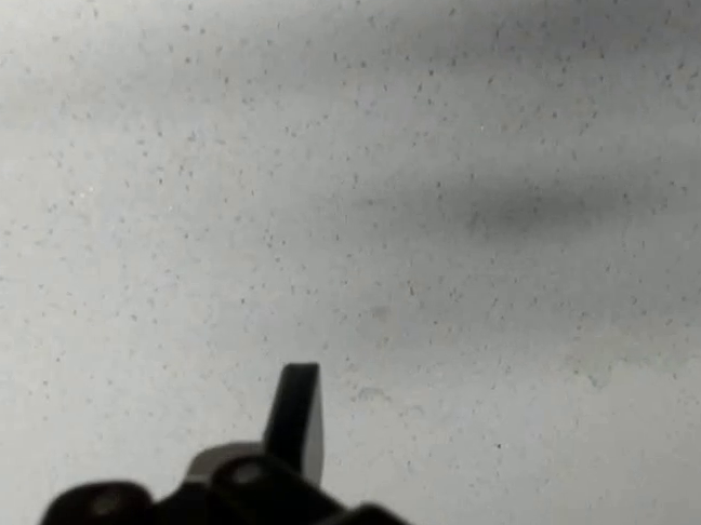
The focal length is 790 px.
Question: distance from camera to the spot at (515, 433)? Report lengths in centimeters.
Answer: 52.0

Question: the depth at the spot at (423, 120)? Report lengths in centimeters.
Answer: 41.8

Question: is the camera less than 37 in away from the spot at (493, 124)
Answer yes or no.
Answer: yes

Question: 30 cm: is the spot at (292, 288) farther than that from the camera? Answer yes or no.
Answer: yes

